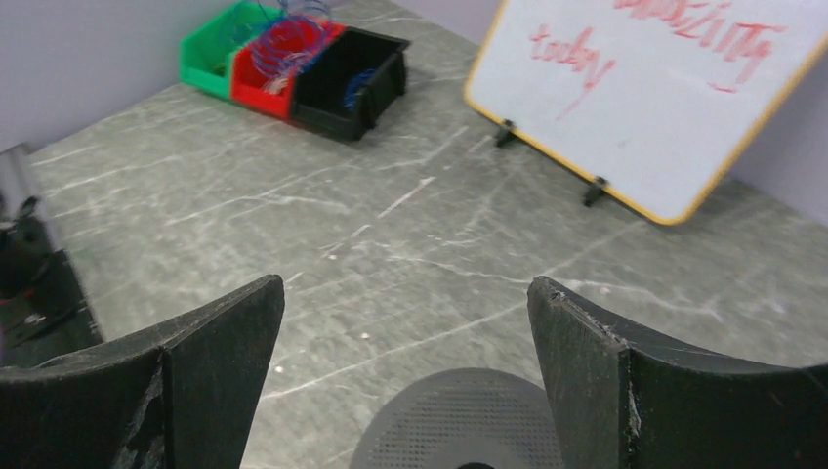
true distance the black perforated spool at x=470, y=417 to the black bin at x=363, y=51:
58.1 cm
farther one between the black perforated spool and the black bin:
the black bin
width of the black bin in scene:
14.7 cm
